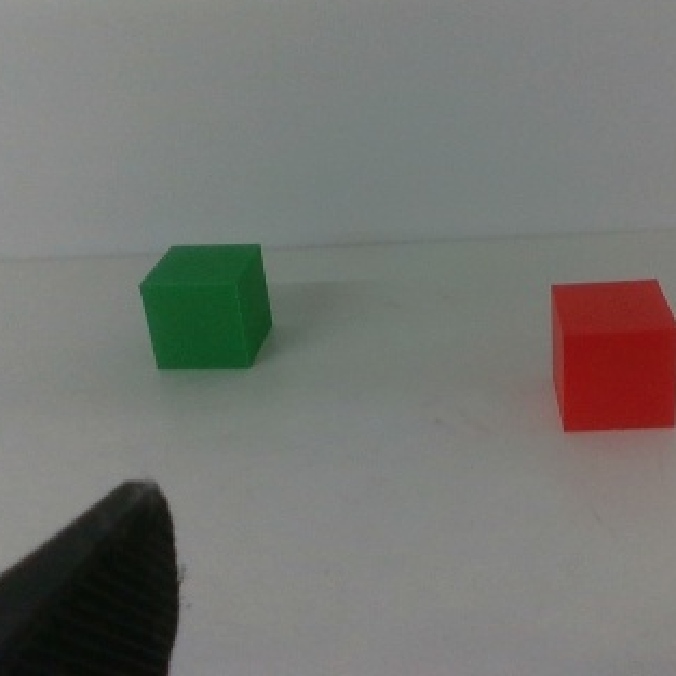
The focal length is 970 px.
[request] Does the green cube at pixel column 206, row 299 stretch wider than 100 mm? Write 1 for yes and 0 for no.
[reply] 0
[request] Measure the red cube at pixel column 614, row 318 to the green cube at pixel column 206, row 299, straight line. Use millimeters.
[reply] ~208 mm
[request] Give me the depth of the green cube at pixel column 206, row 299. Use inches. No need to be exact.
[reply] ~20 in
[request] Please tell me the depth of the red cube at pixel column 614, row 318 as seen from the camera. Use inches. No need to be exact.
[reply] ~17 in
